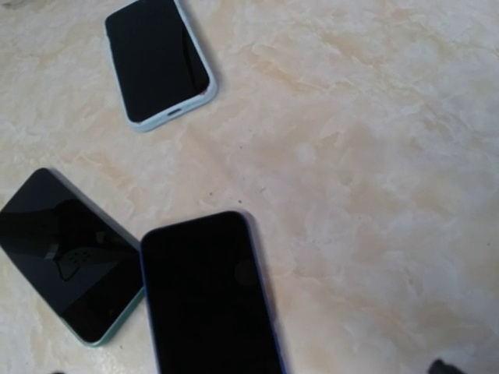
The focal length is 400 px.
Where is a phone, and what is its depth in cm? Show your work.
Pixel: (165, 77)
Opposite edges: (116, 77), (197, 39)
Size in pixels = √((197 − 116)² + (77 − 39)²) = 89 px
Physical size ≈ 7.4 cm
Distance from the camera = focal length × physical size ÷ size in pixels = 400 × 7.4 ÷ 89 = 33.3 cm
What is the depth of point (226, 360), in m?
0.213
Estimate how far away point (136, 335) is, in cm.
23.9
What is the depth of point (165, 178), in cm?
28.0
